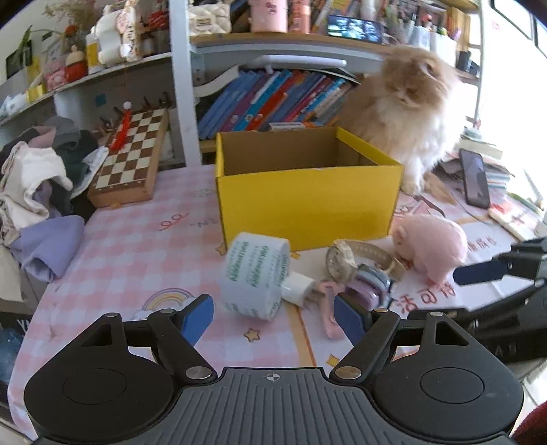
<question>Pick the farther one: the chessboard at (x=132, y=159) or the spot at (x=362, y=252).</question>
<answer>the chessboard</answer>
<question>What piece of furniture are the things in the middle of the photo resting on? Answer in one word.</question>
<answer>Table</answer>
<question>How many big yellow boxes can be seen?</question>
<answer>There is one big yellow box.</answer>
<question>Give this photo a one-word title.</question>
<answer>Clutter</answer>
